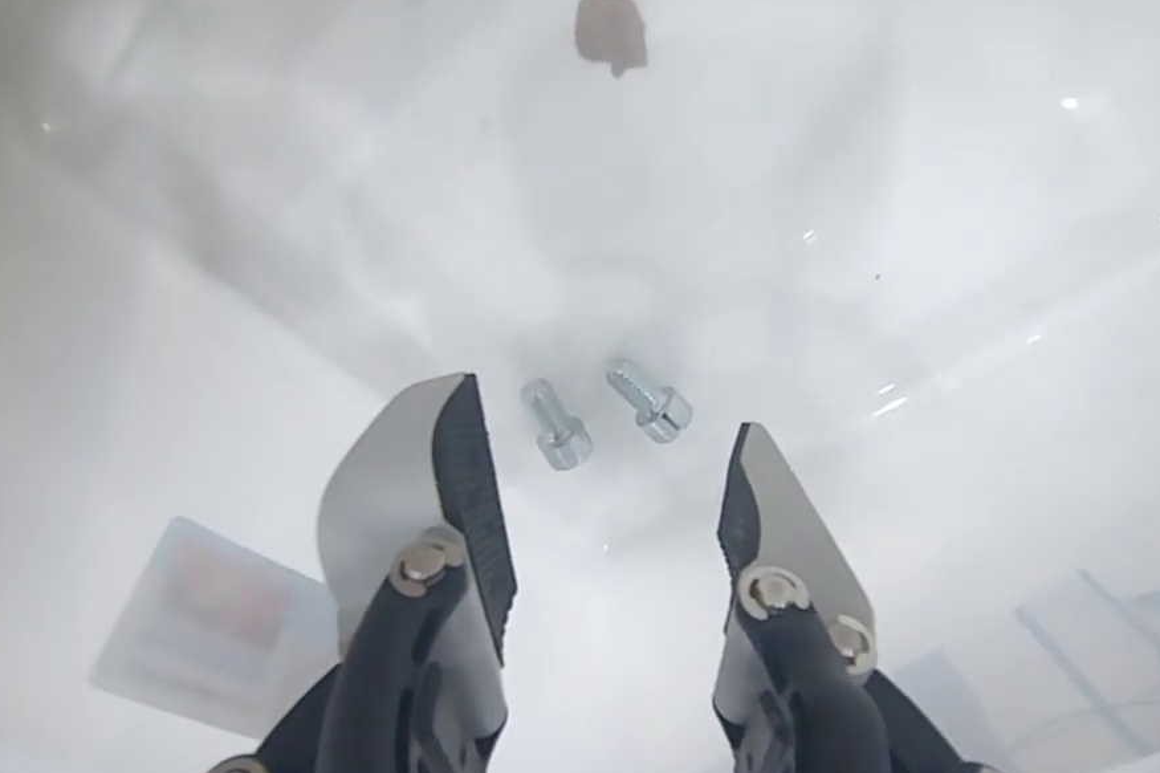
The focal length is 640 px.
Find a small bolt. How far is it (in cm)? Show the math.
Location: (660, 410)
Edge pixels: (611, 362), (681, 432)
Apparent size = sqrt((681 - 611)^2 + (432 - 362)^2) = 99 px
Physical size: about 2.6 cm
Distance from the camera = focal length * physical size / apparent size = 640 * 2.6 / 99 = 16.8 cm
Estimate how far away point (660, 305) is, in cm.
14.6
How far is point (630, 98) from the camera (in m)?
0.116
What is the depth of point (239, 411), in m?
0.152
